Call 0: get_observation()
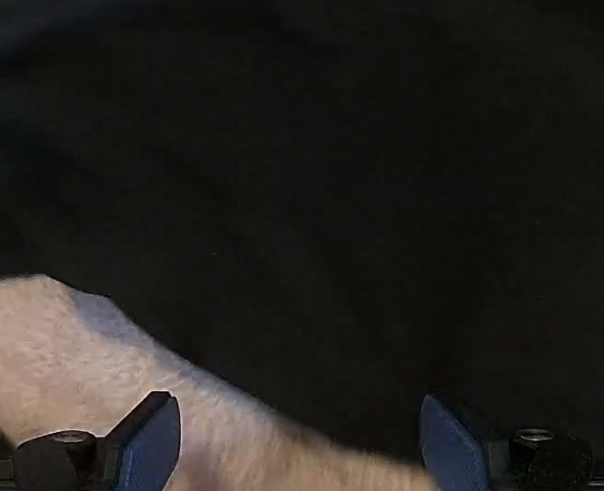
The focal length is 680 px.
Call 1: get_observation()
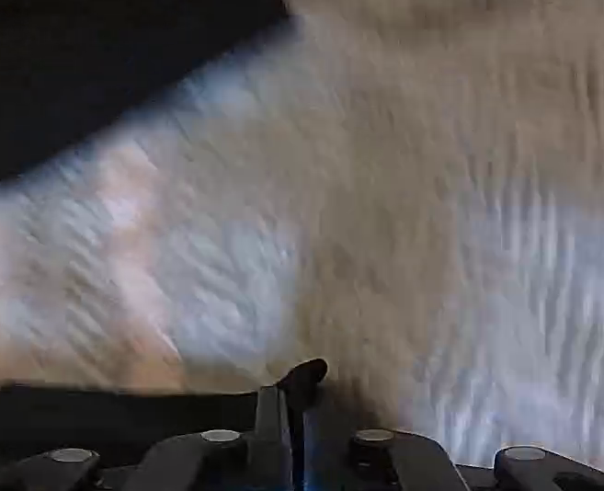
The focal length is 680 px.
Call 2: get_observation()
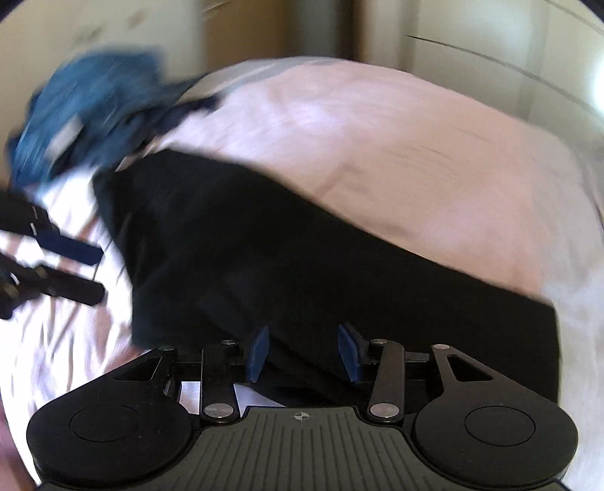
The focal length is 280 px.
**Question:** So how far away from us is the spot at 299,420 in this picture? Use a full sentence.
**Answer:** The spot at 299,420 has a depth from the camera of 0.056 meters.

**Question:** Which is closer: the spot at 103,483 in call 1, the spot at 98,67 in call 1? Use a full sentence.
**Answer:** The nearer to the camera, of the spot at 103,483 in call 1 and the spot at 98,67 in call 1, is the spot at 103,483 in call 1.

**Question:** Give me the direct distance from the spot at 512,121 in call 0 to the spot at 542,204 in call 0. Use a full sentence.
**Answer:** In the real scene, the spot at 512,121 in call 0 and the spot at 542,204 in call 0 are separated by 0.027 meters, point to point.

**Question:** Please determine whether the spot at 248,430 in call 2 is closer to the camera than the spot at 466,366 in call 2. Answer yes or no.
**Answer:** Yes

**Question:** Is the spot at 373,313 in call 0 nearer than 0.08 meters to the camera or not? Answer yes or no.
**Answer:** No

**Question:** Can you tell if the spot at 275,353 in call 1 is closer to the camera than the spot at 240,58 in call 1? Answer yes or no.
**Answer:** Yes

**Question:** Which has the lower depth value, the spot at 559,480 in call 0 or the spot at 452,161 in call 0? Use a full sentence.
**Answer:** Between the spot at 559,480 in call 0 and the spot at 452,161 in call 0, the one that comes first in depth is the spot at 559,480 in call 0.

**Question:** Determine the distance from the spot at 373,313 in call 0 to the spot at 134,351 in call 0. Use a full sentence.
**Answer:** The vector from the spot at 373,313 in call 0 to the spot at 134,351 in call 0 has a length of 0.071 meters.

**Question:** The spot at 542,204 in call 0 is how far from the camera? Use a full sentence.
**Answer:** The camera depth at the spot at 542,204 in call 0 is 0.186 meters.

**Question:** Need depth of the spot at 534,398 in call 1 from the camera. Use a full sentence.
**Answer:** The z-distance from the camera to the spot at 534,398 in call 1 is 0.164 meters.

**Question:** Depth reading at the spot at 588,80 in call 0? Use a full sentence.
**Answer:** Measured from the camera, the spot at 588,80 in call 0 is 0.193 meters away.

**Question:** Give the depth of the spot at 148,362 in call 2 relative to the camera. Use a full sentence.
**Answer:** The depth of the spot at 148,362 in call 2 is 0.079 meters.

